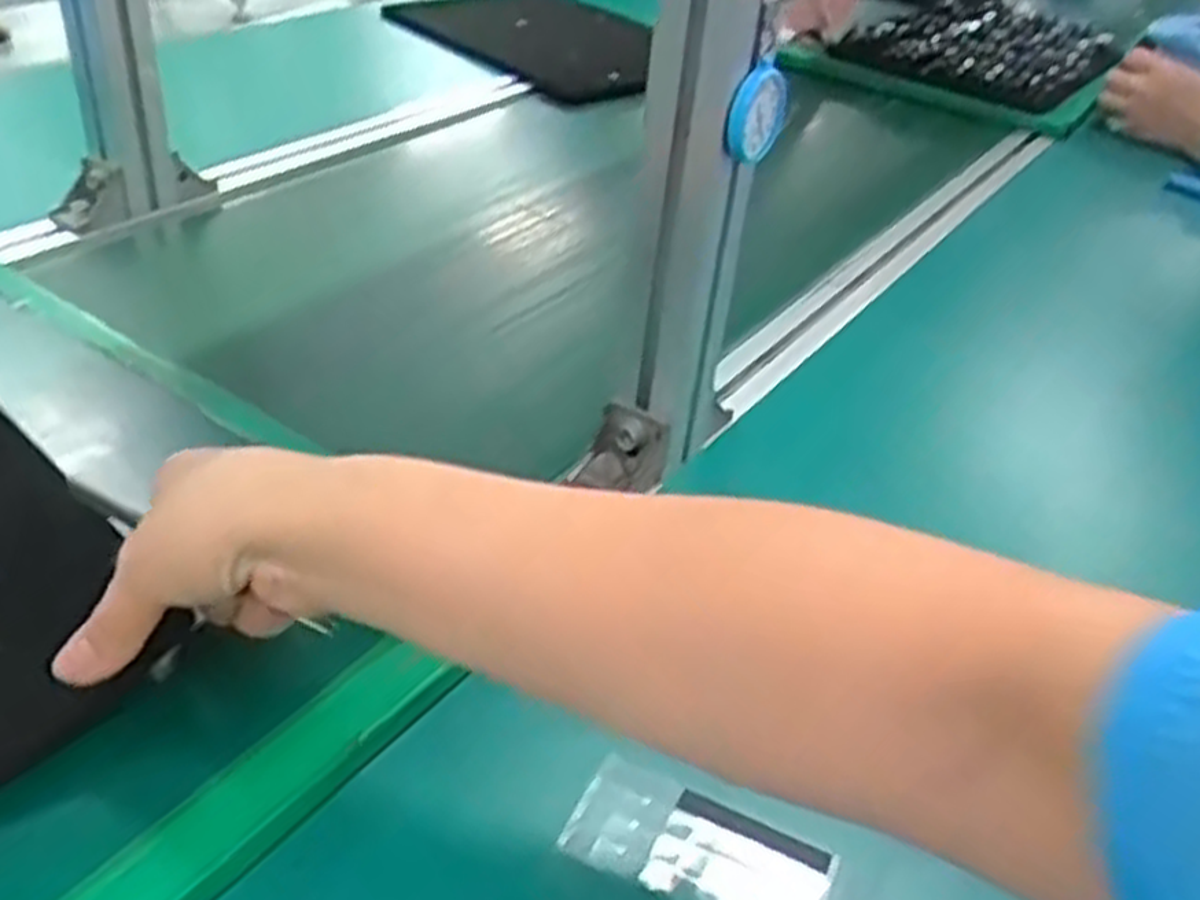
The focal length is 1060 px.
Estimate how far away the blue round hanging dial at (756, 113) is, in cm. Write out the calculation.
Edge pixels: (775, 66), (739, 162)
True span ≈ 4.4 cm
Apparent span = √((775 - 739)² + (162 - 66)²) = 103 px
Distance = focal length · true span / apparent span = 1060 · 4.4 / 103 = 45.3 cm
